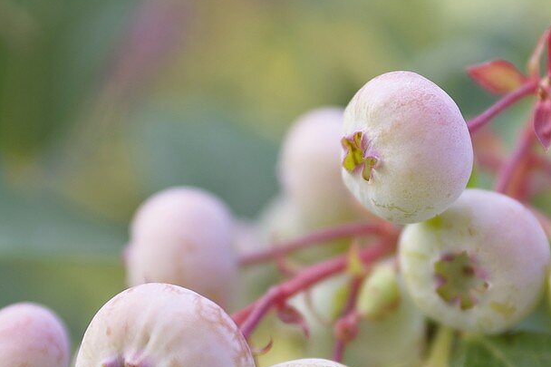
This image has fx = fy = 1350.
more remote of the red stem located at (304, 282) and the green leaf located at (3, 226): The green leaf.
